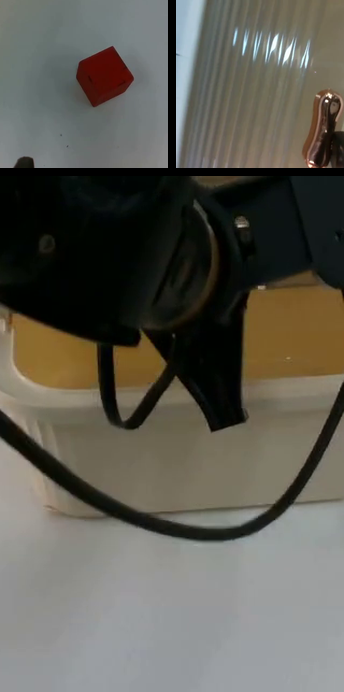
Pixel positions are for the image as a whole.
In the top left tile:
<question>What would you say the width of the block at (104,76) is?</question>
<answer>around 67 millimeters</answer>
